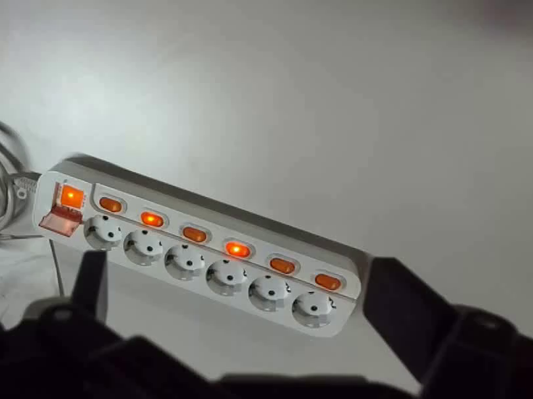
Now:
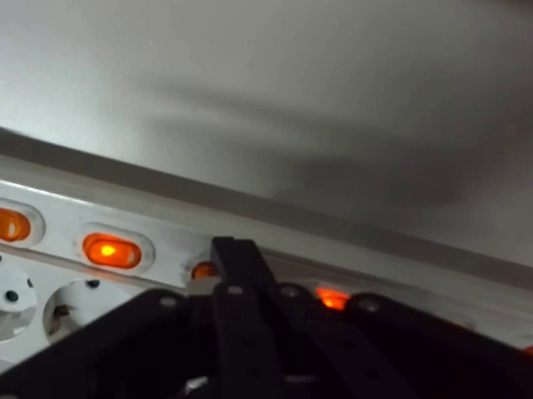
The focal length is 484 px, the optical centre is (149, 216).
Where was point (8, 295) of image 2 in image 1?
[109, 234]
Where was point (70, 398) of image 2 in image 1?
on the gripper
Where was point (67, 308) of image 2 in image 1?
[133, 241]
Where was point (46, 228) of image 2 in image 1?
[127, 208]
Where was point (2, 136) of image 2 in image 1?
[112, 167]
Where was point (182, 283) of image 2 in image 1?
[179, 235]
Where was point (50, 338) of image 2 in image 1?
[125, 252]
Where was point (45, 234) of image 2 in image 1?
[126, 210]
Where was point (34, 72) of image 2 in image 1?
[127, 143]
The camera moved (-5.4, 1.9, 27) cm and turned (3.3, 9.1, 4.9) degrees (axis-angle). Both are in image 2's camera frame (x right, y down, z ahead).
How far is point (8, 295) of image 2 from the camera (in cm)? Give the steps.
Same point in image 1: (109, 234)
Lens distortion: small
Corrected for the turn = (109, 234) rotated by (-3.3, -9.1, -4.9) degrees = (33, 270)
Shift in x = 33 - 8 = 25 px
Pixels from centre = 33 - 149 = -116 px
Depth = (focal length · move right - pixels from centre · move ahead) / shift = (484 · (-5.4) - (-116) · 27) / 25 = (-2613.6 - (-3132)) / 25 = 518.4 / 25 = 20.7 cm
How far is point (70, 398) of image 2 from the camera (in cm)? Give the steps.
Same point in image 1: it moves with the camera, so can't triangulate
Estimated depth ≈ 8.9 cm
